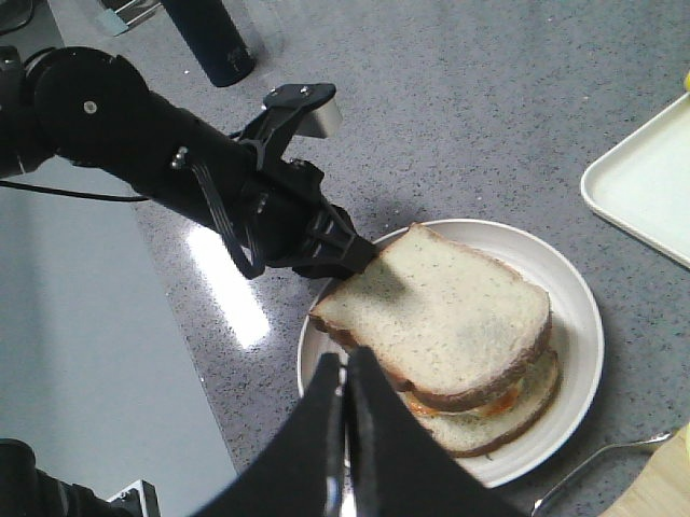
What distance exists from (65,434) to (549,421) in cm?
167.5

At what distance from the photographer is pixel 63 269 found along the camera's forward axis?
2162 millimetres

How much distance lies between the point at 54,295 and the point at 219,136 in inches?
81.15

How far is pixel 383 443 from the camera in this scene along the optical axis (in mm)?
76

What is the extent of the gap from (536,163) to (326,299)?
0.725 ft

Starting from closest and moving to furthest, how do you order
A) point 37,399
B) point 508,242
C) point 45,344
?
1. point 508,242
2. point 37,399
3. point 45,344

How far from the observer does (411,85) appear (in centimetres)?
59.4

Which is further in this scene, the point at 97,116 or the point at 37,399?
the point at 37,399

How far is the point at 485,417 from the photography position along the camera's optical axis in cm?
31.2

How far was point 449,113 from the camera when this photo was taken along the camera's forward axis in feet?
1.767

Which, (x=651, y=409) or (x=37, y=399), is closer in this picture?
(x=651, y=409)

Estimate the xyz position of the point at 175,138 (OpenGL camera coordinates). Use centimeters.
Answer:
(-9.0, 5.8, -28.9)

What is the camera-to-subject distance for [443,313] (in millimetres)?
328

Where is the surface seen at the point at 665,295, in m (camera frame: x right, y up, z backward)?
(0.207, -0.032, -0.342)

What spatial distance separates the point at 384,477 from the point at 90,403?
182.1 centimetres

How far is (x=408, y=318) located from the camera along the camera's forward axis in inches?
13.25

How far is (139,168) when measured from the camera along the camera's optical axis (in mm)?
284

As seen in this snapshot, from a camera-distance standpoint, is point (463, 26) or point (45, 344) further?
point (45, 344)

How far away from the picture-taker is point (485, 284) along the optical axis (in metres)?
0.332

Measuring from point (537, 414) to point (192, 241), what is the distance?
1.236 ft

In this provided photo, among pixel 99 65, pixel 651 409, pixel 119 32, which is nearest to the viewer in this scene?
pixel 99 65

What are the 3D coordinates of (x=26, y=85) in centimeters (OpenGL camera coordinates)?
(-14.8, 7.5, -25.1)

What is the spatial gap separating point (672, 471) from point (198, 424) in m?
1.368
